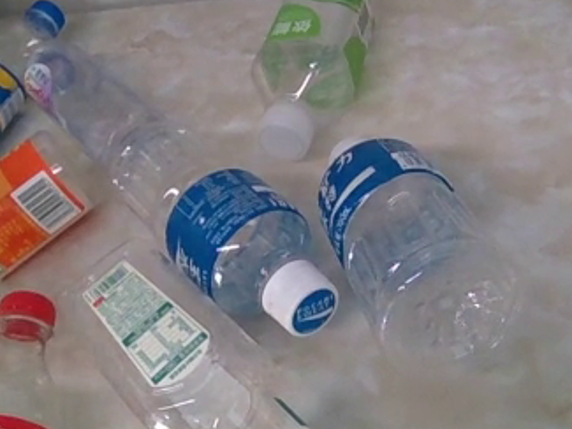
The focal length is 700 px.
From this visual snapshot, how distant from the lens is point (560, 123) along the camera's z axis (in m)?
0.389

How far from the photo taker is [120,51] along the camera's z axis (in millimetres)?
607

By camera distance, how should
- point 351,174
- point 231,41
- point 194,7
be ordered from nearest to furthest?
point 351,174 → point 231,41 → point 194,7

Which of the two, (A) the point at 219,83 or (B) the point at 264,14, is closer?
(A) the point at 219,83

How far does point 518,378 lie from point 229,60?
342mm

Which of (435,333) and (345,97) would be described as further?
(345,97)

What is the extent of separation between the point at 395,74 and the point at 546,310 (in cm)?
21.0

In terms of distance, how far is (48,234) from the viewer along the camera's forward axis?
436 mm

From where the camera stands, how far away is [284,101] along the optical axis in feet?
1.364

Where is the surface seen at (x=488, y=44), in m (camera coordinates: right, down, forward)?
(0.135, -0.113, 0.456)

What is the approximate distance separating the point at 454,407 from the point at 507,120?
184mm

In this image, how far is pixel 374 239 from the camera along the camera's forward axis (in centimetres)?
29.2

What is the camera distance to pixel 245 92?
50.7cm

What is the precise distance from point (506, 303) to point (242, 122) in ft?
0.858

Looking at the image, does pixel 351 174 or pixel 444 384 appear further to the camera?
pixel 351 174

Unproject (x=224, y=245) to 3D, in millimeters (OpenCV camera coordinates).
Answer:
(-28, 14, 326)

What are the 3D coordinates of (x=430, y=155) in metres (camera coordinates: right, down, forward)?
(0.085, -0.035, 0.406)

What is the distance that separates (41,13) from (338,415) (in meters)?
0.463

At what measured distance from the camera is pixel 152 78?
0.559 metres

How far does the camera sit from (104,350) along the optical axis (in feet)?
1.016

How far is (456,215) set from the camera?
294 mm

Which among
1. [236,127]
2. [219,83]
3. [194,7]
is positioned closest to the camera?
[236,127]

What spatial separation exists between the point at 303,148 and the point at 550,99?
0.490 ft
